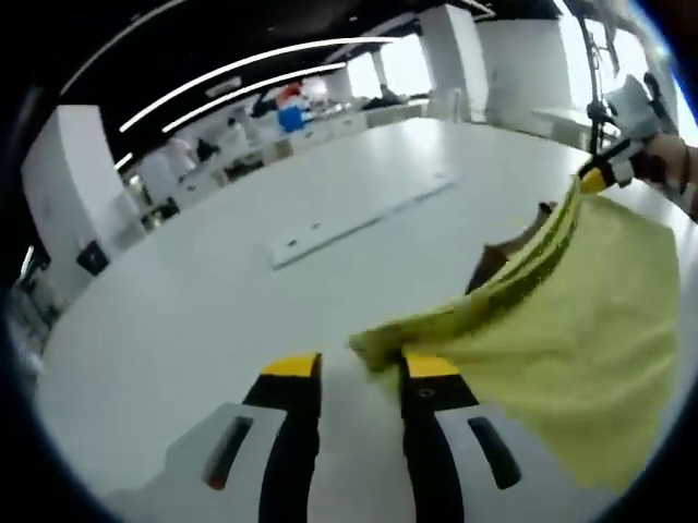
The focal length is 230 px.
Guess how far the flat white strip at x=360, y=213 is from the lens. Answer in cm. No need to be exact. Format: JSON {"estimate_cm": 27}
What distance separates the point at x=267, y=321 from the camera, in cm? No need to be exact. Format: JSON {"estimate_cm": 17}
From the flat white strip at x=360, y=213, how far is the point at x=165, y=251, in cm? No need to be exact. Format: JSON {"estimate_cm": 43}
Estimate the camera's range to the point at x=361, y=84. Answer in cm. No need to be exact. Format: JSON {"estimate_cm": 476}
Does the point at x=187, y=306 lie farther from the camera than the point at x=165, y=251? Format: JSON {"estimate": false}
